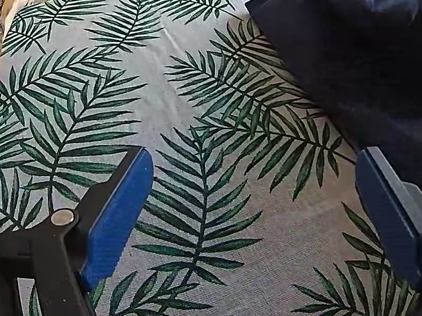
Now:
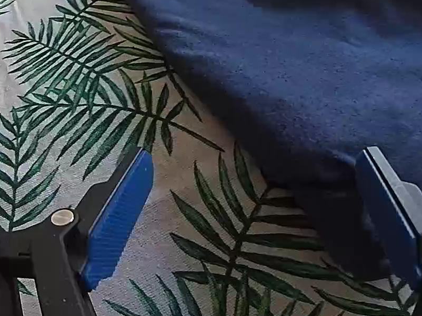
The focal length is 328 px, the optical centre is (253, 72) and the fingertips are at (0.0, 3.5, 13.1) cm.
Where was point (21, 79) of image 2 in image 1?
[194, 103]
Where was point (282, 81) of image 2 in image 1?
[405, 125]
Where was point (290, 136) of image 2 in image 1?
[412, 166]
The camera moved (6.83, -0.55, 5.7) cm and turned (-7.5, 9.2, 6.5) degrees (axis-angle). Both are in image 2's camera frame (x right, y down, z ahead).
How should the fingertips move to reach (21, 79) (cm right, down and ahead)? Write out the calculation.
Same point in image 1: (194, 103)
Lens distortion: too large to triangulate
Depth ≈ 17.0 cm
Right of the camera ≈ -14.8 cm
Down from the camera ≈ 0.5 cm
Offset = (right, down, depth) - fingertips = (-14.8, 0.5, 17.0) - (0.0, 3.5, 13.1) = (-14.8, -3.0, 3.9) cm
Would the fingertips close on that exact spot? no
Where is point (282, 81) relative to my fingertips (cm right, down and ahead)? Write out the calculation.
Same point in image 1: (405, 125)
Lens distortion: too large to triangulate
Depth ≈ 17.3 cm
Right of the camera = (x - centre x) × depth / focal length = (282 - 253) × 17.3 / 328 = 1.5 cm
Down from the camera = (y - centre y) × depth / focal length = (81 - 72) × 17.3 / 328 = 0.5 cm
Offset = (right, down, depth) - fingertips = (1.5, 0.5, 17.3) - (0.0, 3.5, 13.1) = (1.5, -3.0, 4.2) cm
Would the fingertips close on that exact spot? no
